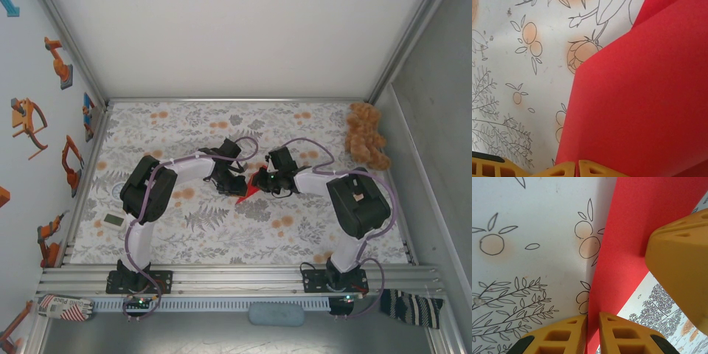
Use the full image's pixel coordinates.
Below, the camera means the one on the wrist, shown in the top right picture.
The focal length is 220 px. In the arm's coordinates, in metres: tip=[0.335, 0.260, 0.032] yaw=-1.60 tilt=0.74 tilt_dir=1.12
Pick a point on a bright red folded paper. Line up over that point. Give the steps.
Bright red folded paper: at (664, 87)
Where the gripper would land: (600, 157)
Error right in the picture ≈ 0.034 m
Error up in the picture ≈ 0.039 m
Picture right, in the arm's axes = (cos(yaw), sin(yaw)) = (cos(-1.60), sin(-1.60)) = (-0.029, -1.000)
Picture up, in the arm's axes = (-sin(yaw), cos(yaw)) = (1.000, -0.029)
Move = error right * picture right + error up * picture up = 0.034 * (-0.029, -1.000) + 0.039 * (1.000, -0.029) = (0.038, -0.035) m
New position = tip + move = (0.335, 0.260) + (0.038, -0.035) = (0.373, 0.225) m
Distance to move = sqrt(0.038^2 + (-0.035)^2) = 0.052 m
Lined up before moving (within 0.02 m)? 0.052 >= 0.02, so no
